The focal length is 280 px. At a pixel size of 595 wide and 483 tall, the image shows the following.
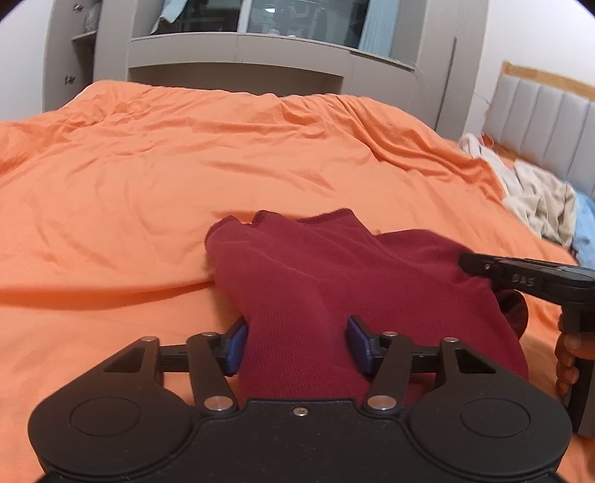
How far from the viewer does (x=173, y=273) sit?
24.9 centimetres

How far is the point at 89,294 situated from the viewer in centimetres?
17.5

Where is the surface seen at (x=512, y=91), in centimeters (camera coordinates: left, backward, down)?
(-113.0, -96.3, -88.9)

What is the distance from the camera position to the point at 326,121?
74.8 cm

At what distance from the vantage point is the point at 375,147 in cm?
75.0

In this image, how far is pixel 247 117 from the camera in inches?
28.80

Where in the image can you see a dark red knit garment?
(335, 275)

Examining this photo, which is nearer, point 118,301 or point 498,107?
point 118,301

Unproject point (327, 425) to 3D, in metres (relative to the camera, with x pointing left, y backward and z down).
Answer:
(-0.006, -0.054, 0.037)

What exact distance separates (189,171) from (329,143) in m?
0.418

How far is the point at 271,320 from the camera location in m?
0.136

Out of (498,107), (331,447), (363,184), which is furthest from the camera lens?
(498,107)

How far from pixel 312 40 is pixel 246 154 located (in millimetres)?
1317

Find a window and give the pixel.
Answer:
[297,18]

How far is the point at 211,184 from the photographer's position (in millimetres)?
416

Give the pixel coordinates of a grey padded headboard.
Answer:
(547, 112)

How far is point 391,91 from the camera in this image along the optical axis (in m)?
1.516

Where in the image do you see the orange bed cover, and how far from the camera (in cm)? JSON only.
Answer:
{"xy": [167, 167], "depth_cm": 46.1}

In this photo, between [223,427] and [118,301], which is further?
[118,301]

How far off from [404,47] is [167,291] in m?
2.189

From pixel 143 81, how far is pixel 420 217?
185.9cm
